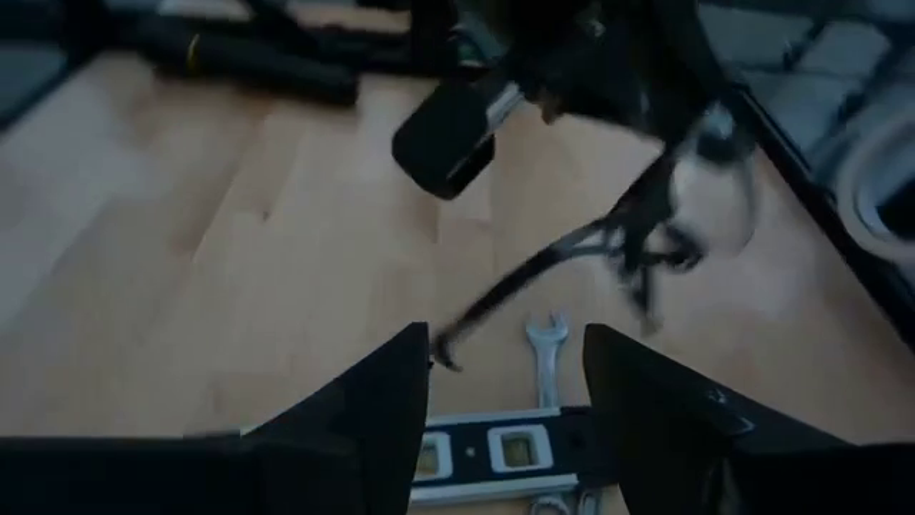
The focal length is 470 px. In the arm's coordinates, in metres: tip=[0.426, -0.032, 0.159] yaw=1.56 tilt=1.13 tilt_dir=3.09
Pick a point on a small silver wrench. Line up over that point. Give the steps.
Small silver wrench: at (545, 356)
Spot straight below the gripper: below the image
Gap right in the image ~ 0.056 m
Gap up in the image ~ 0.099 m
Image right, in the arm's axes = (cos(yaw), sin(yaw)) = (cos(1.56), sin(1.56)) = (0.011, 1.000)
Image up, in the arm's axes = (-sin(yaw), cos(yaw)) = (-1.000, 0.011)
Move = gap right * image right + gap up * image up = 0.056 * (0.011, 1.000) + 0.099 * (-1.000, 0.011) = (-0.098, 0.057) m
New position = tip + move = (0.426, -0.032) + (-0.098, 0.057) = (0.328, 0.025) m
Distance to move = sqrt((-0.098)**2 + 0.057**2) = 0.113 m
Lined up before the move (within 0.02 m)? 0.113 >= 0.02, so no
